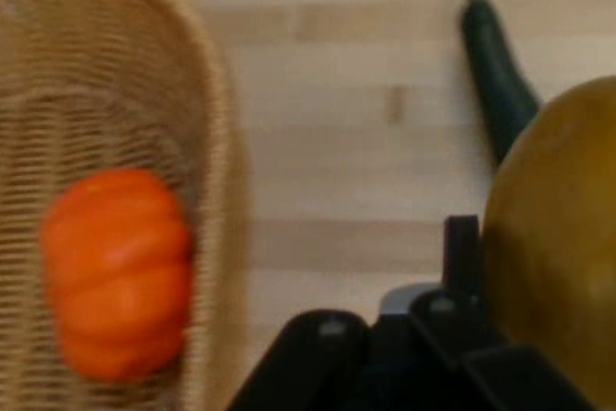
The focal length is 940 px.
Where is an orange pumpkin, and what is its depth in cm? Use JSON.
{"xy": [114, 235], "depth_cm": 35.1}
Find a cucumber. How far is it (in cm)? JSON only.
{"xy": [507, 103], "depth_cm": 40.6}
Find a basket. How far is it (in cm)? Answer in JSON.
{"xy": [83, 69], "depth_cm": 47.9}
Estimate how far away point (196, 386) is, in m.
0.320
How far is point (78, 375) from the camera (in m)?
0.408
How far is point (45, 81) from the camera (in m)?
0.483
